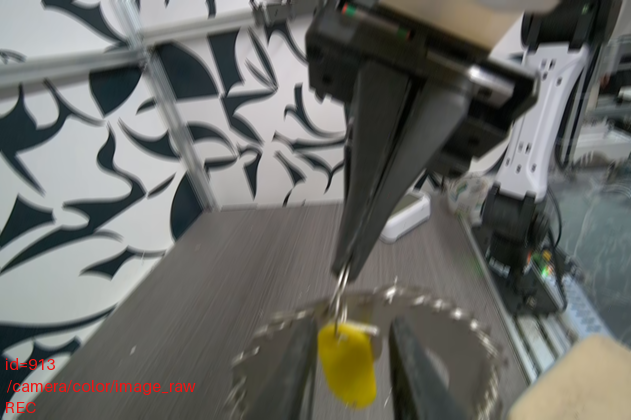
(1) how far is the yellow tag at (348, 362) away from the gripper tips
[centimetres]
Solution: Estimated at 1.5 centimetres.
